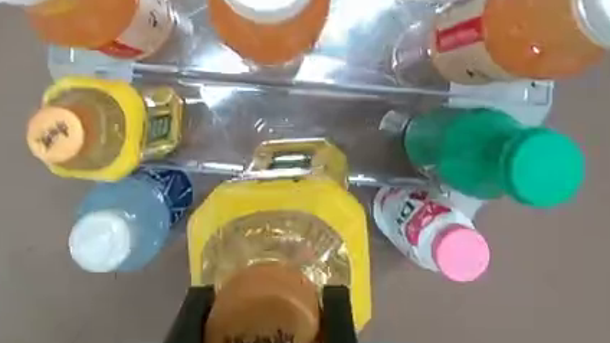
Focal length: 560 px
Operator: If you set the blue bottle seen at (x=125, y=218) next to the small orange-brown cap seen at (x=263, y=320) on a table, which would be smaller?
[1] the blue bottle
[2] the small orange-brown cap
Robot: 2
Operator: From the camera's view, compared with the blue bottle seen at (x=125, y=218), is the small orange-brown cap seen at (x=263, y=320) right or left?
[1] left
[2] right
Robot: 2
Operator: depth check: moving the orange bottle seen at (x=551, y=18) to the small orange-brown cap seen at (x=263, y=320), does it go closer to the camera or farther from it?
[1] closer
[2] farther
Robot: 1
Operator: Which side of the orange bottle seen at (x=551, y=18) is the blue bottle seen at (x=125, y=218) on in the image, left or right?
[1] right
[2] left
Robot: 2
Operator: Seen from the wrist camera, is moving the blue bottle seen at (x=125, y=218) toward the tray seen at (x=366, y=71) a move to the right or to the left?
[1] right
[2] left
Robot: 1
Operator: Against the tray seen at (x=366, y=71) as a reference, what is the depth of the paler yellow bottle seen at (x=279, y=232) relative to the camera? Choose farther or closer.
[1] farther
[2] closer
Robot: 2
